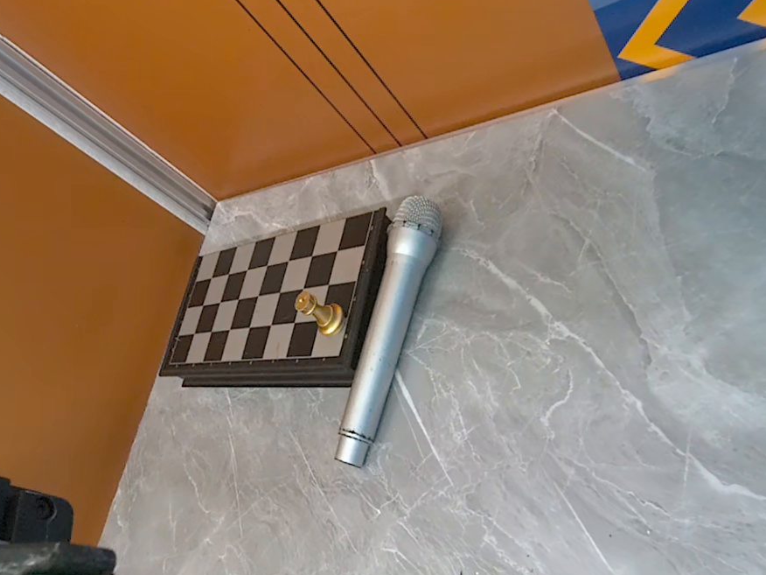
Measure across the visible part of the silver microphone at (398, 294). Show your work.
Actual span ≈ 22.9 cm
Opposite edges: (356, 466), (422, 198)
Span in pixels = √((422 - 356)² + (466 - 198)²) = 276 px
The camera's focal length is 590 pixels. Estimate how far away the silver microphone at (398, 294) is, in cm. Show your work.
Depth = focal length × actual span / span in pixels = 590 × 22.9 / 276 = 49.0 cm
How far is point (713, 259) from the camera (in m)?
0.386
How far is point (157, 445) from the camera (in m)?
0.751
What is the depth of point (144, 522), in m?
0.710
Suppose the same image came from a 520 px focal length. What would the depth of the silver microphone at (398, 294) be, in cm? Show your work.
Depth = focal length × actual span / span in pixels = 520 × 22.9 / 276 = 43.1 cm
